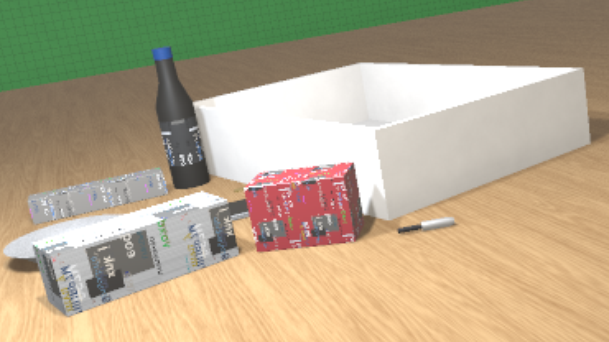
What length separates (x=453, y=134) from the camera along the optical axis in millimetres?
1125

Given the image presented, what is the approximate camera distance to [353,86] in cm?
173.8

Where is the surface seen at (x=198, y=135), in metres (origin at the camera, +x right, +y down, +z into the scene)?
(-0.171, -0.059, 1.459)

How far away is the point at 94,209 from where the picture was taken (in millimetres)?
1422

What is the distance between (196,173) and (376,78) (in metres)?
0.447

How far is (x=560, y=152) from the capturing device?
1.238m

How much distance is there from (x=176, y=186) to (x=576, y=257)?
795 millimetres

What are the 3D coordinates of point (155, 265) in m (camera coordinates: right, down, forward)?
(-0.166, 0.109, 1.014)

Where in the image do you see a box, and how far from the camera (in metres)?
[135, 252], 1.000 metres

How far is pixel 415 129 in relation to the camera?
1091mm

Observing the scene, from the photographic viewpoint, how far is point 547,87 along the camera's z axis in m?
1.208

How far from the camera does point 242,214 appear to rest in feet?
3.999

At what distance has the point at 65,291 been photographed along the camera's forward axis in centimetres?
96.7

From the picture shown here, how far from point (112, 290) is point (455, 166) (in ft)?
1.500
